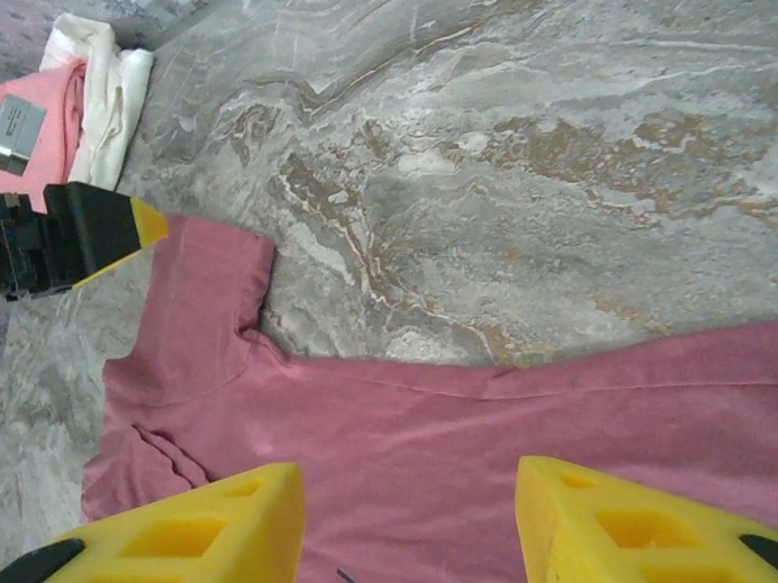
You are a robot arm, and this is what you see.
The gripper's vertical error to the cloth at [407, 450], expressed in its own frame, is 11 cm down.
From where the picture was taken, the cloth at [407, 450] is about 25 cm away.
